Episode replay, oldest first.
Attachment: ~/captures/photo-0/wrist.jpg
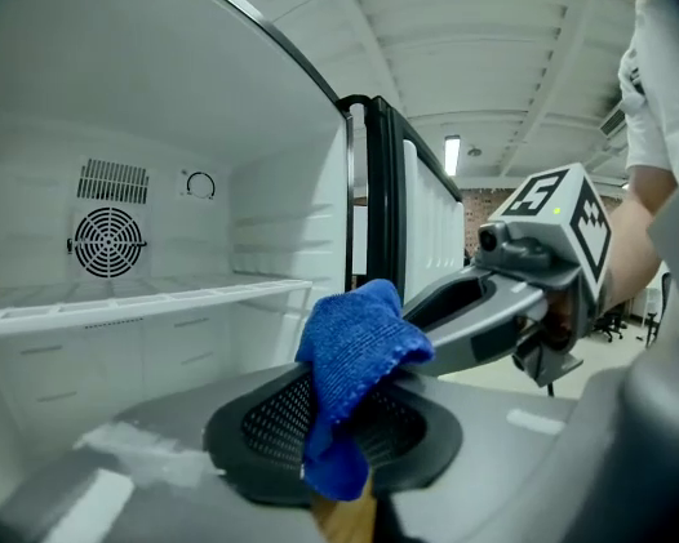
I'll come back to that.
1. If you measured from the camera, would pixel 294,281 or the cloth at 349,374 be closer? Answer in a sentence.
I'd say the cloth at 349,374.
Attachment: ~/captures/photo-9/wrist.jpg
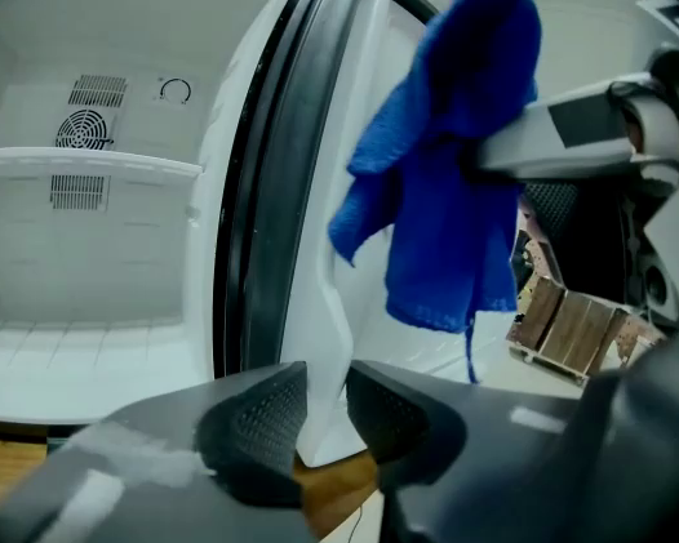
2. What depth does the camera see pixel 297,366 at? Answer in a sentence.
The camera is 96 mm from pixel 297,366.
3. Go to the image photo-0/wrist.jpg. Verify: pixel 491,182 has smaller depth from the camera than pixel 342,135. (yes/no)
No.
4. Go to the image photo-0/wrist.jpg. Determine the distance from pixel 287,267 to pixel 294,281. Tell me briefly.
~31 mm
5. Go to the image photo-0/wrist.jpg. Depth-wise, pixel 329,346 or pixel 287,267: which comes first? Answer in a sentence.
Pixel 329,346 is nearer the lens.
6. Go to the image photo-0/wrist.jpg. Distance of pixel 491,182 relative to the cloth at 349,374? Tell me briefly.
4175 mm or so.
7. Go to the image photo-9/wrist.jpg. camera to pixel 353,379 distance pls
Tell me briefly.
Around 93 mm.
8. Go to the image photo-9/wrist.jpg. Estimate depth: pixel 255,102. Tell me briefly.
76 mm or so.
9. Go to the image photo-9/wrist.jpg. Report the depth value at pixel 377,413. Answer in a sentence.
The camera is 74 mm from pixel 377,413.
